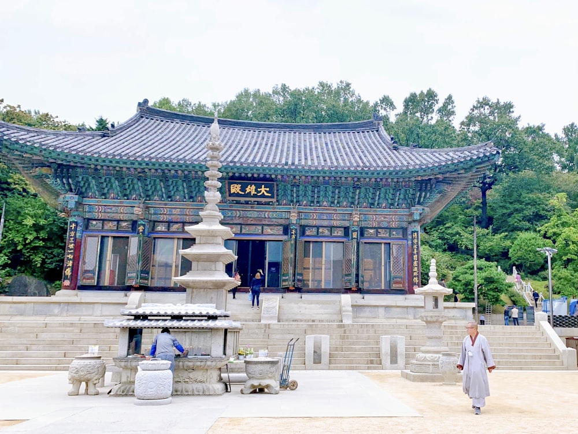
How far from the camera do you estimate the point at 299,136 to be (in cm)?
2911

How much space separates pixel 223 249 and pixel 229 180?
11.9 metres

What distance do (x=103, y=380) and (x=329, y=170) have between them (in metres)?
13.7

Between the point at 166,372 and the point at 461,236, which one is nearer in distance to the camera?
the point at 166,372

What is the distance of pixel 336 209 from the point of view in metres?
23.5

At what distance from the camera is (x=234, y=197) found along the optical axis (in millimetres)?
23172

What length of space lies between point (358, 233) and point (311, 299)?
371 cm

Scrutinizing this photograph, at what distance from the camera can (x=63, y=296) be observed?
21.0m

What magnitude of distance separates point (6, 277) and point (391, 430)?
30.1m

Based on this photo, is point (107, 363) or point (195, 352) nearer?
point (195, 352)

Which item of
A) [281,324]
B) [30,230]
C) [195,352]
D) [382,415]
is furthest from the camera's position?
[30,230]

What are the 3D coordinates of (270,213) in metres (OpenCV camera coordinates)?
(-0.87, -0.17, 23.50)

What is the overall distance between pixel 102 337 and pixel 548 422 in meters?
13.2

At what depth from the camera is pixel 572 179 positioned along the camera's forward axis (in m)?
49.3

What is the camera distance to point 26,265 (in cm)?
3178

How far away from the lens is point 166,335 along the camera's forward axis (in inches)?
363

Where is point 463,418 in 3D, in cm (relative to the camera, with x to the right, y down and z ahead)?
(263, 304, 764)

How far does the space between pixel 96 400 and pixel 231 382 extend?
3149mm

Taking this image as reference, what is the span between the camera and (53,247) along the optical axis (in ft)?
104

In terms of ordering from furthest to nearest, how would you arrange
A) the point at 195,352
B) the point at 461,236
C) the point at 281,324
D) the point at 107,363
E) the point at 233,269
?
the point at 461,236, the point at 233,269, the point at 281,324, the point at 107,363, the point at 195,352

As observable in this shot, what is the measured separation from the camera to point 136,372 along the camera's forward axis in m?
9.27

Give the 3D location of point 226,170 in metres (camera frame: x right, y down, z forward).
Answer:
(-2.71, -2.03, 22.06)

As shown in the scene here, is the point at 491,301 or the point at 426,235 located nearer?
the point at 491,301
